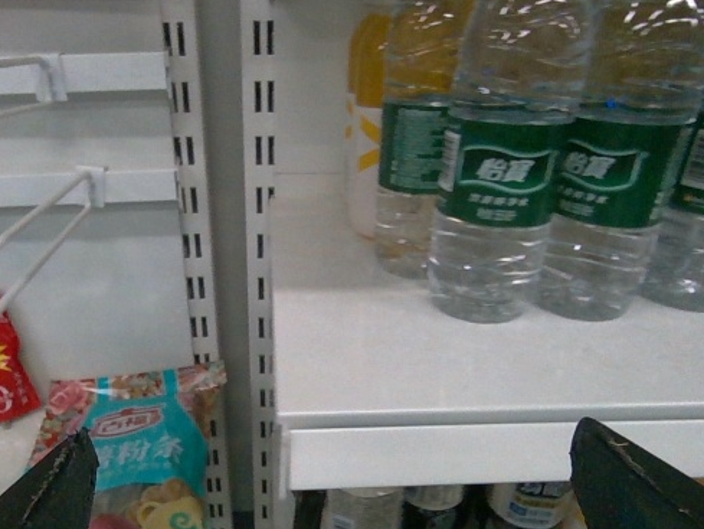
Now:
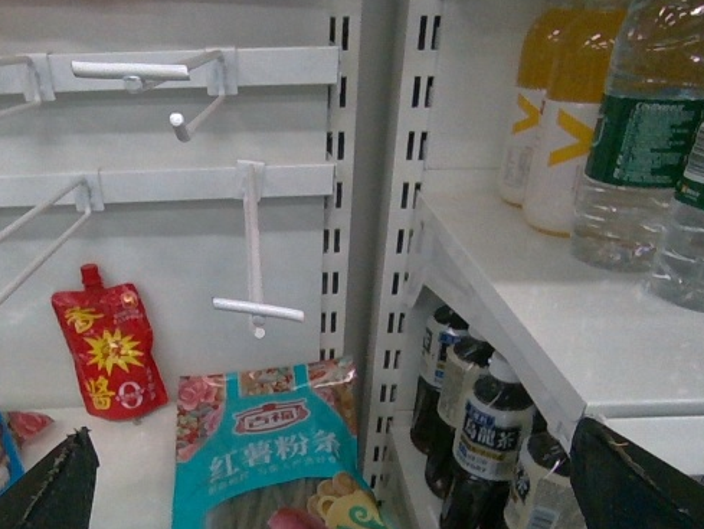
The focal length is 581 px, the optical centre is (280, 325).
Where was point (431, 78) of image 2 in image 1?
[271, 83]
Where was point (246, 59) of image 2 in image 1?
[72, 66]
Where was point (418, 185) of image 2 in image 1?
[271, 190]
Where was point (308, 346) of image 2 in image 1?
[182, 351]
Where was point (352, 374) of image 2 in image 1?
[222, 378]
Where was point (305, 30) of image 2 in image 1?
[138, 36]
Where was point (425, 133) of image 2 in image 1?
[272, 138]
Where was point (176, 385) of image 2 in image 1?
[47, 389]
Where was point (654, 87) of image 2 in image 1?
[417, 92]
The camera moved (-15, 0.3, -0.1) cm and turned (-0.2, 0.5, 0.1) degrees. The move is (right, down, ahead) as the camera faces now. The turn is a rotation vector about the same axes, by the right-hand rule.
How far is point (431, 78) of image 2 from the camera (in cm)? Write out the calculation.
Same point in image 1: (271, 83)
Lens distortion: small
Without the rotation = (271, 83) rotated by (0.2, -0.5, -0.1) degrees = (265, 81)
Shift in x = 265 − 431 = -166 px
Pixels from centre = 265 − 280 = -15 px
Depth = (focal length × move right − pixels from centre × move ahead) ÷ shift = (581 × (-15) − (-15) × (-0.1)) ÷ (-166) = (-8715 − 1.5) ÷ (-166) = -8716.5 ÷ (-166) = 52.5 cm
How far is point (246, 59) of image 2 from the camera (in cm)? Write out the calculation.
Same point in image 1: (72, 66)
Lens distortion: small
Without the rotation = (72, 66) rotated by (0.2, -0.5, -0.1) degrees = (65, 63)
Shift in x = 65 − 246 = -181 px
Pixels from centre = 65 − 280 = -215 px
Depth = (focal length × move right − pixels from centre × move ahead) ÷ shift = (581 × (-15) − (-215) × (-0.1)) ÷ (-181) = (-8715 − 21.5) ÷ (-181) = -8736.5 ÷ (-181) = 48.3 cm
